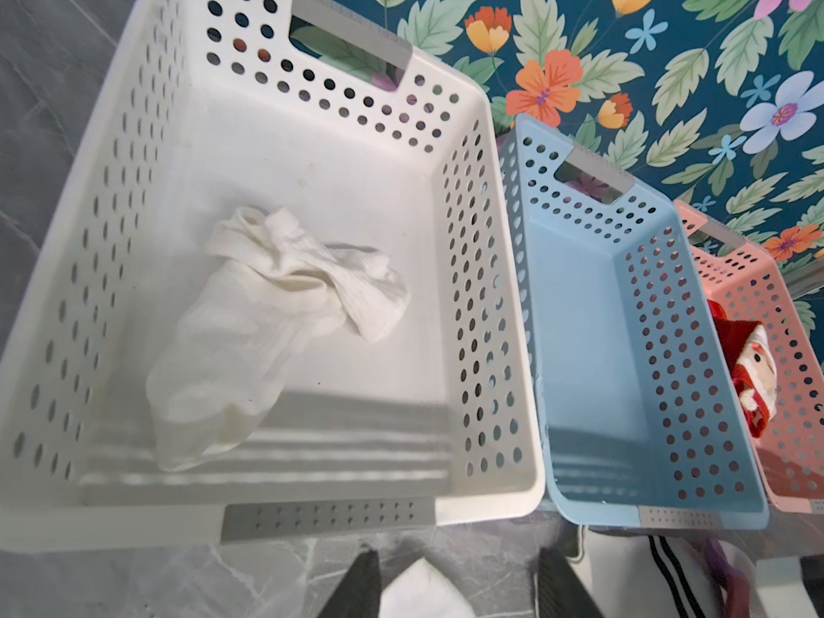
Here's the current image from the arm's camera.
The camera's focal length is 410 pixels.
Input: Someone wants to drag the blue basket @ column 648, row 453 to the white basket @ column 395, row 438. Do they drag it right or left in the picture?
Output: Left.
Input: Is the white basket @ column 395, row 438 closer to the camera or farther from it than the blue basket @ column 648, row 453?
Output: Closer.
